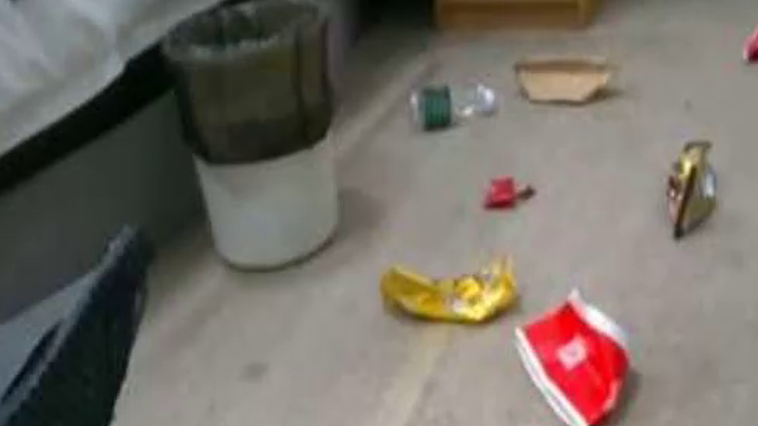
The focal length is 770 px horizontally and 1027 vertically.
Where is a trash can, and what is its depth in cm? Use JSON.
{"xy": [247, 63], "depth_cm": 101.5}
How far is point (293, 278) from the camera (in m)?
1.115
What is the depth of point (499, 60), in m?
1.753
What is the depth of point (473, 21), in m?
1.963
